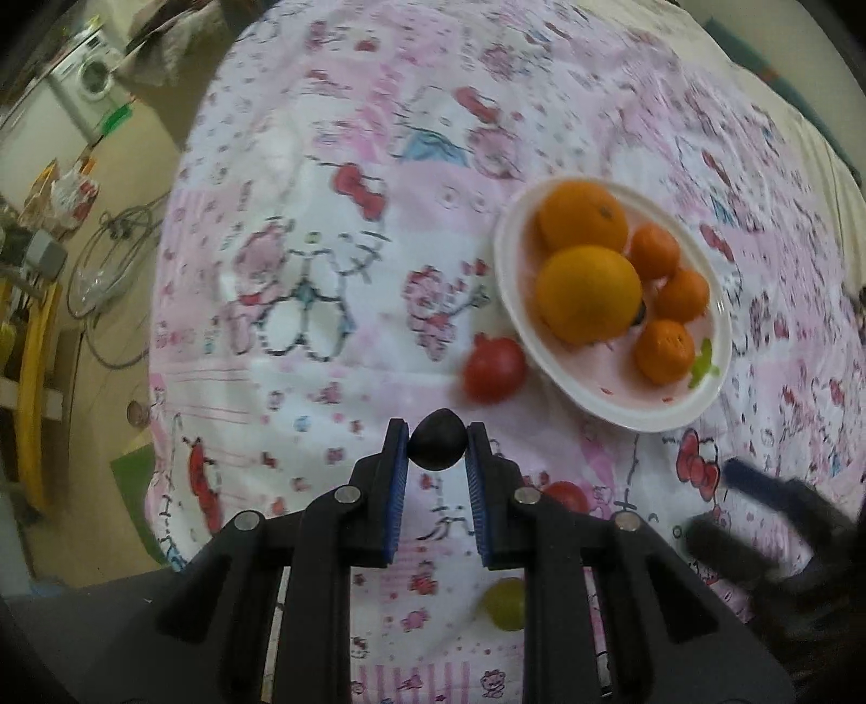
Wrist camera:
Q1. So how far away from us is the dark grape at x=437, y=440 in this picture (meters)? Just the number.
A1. 0.107

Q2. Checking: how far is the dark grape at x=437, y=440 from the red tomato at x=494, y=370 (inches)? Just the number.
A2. 2.8

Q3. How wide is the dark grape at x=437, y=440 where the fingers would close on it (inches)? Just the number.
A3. 0.7

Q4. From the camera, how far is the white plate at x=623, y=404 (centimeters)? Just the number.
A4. 17.0

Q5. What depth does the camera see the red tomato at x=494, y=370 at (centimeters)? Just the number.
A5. 16.8

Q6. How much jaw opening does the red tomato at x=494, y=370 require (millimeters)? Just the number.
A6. 35

